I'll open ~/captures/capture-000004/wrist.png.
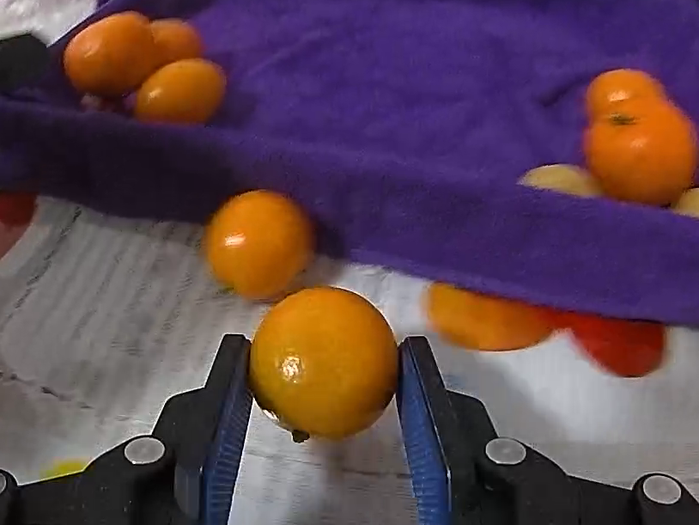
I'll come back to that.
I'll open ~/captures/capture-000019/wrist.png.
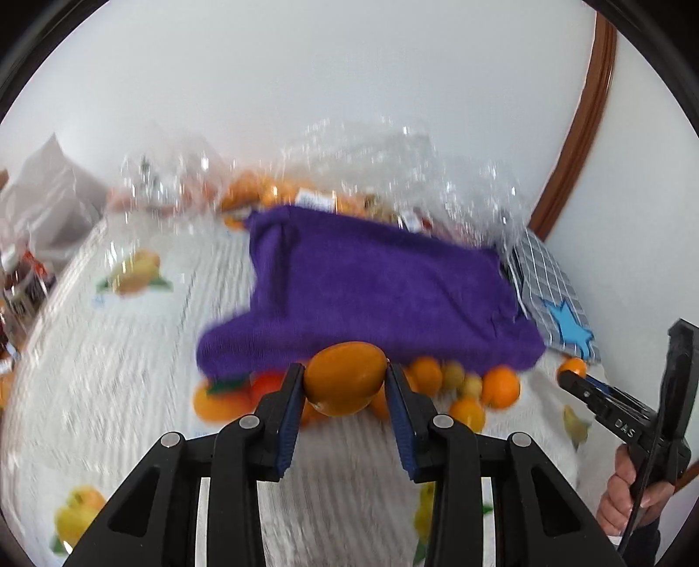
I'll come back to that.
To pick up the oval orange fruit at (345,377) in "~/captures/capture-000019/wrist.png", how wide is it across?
3.4 centimetres
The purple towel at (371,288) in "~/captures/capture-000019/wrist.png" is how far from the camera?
29.6 centimetres
